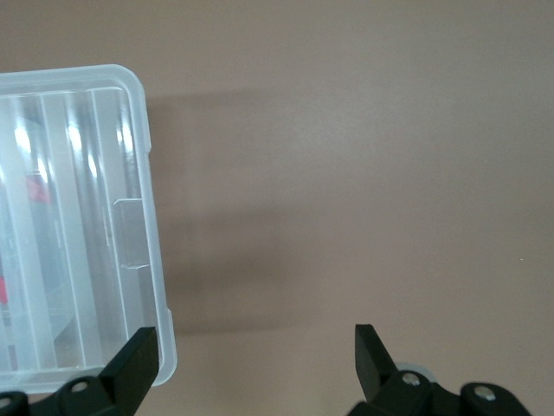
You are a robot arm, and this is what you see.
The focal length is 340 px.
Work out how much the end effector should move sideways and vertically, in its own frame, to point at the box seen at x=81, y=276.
Left by 9 in; down by 2 in.

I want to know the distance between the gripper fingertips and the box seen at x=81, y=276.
14 in.

